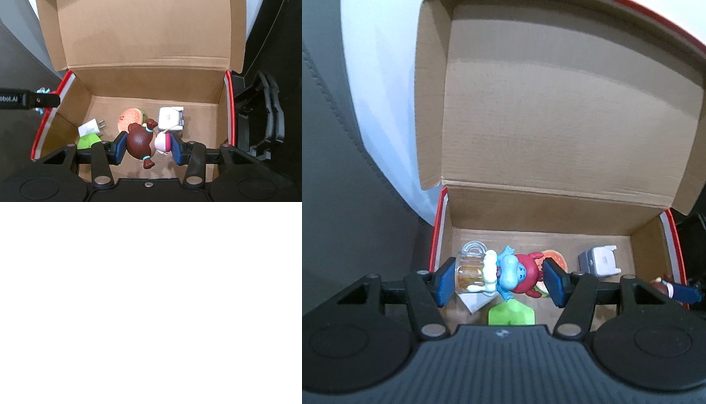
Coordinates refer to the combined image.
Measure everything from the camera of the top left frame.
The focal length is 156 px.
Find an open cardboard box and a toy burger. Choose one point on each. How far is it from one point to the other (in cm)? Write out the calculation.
Open cardboard box: at (144, 84), depth ~ 28.1 cm
Toy burger: at (130, 117), depth ~ 28.0 cm
Offset across the image ~ 6.4 cm
Depth offset = 28.1 - 28.0 = 0.1 cm
Total distance = sqrt(offset across the image**2 + depth offset**2) = sqrt(6.4**2 + 0.1**2) = 6.4 cm
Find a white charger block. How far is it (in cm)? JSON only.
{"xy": [88, 128], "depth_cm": 29.9}
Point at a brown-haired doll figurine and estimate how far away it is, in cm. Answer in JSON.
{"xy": [142, 143], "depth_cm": 11.7}
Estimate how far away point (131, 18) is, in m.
0.20
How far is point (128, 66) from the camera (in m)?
0.25
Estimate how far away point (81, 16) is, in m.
0.22
